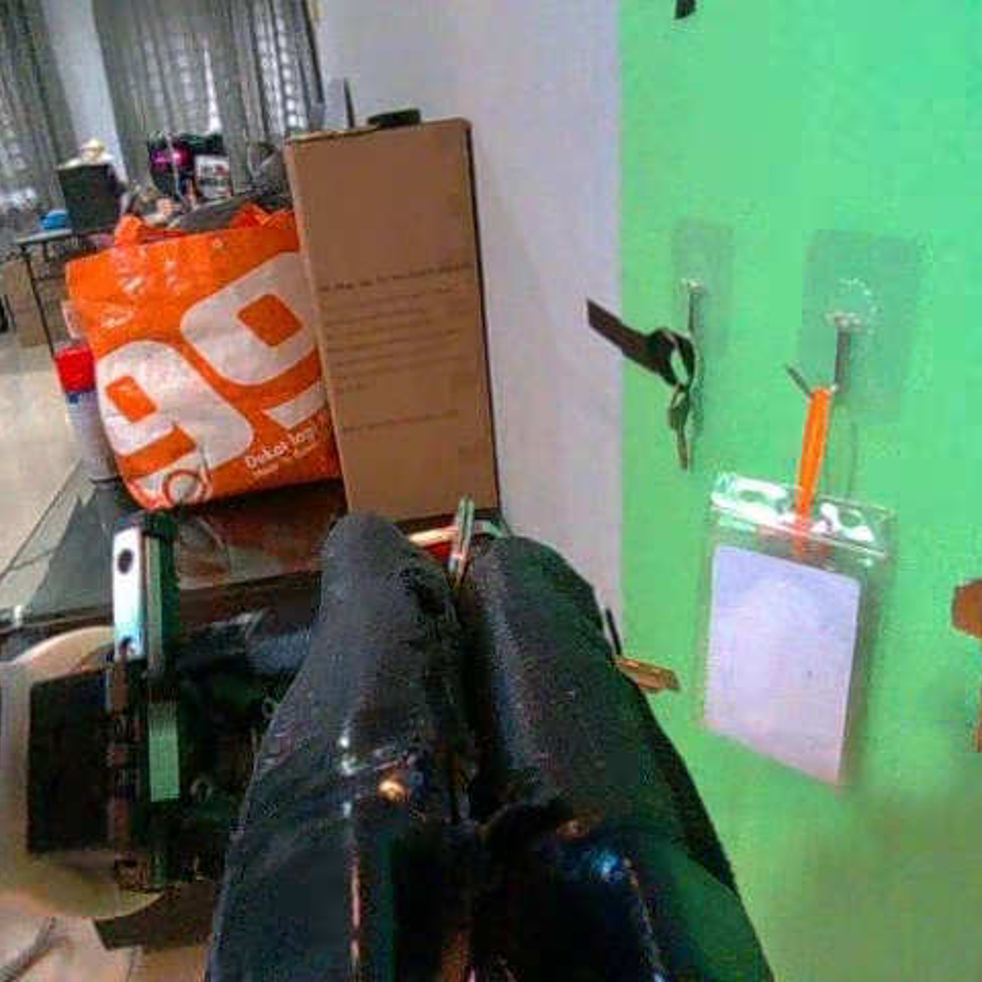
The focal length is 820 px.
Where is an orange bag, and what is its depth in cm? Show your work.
Pixel: (197, 322)
Edges: (178, 234), (227, 494)
Size in the image = √((227 − 178)² + (494 − 234)²) = 265 px
Actual size ≈ 29.5 cm
Distance from the camera = focal length × actual size ÷ size in the image = 820 × 29.5 ÷ 265 = 91.3 cm
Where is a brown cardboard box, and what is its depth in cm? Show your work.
Pixel: (424, 297)
Edges: (320, 333), (482, 312)
Size in the image = √((482 − 320)² + (333 − 312)²) = 163 px
Actual size ≈ 16.4 cm
Distance from the camera = focal length × actual size ÷ size in the image = 820 × 16.4 ÷ 163 = 82.5 cm
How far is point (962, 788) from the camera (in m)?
0.234
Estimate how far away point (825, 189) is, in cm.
25.2
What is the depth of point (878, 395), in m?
0.242
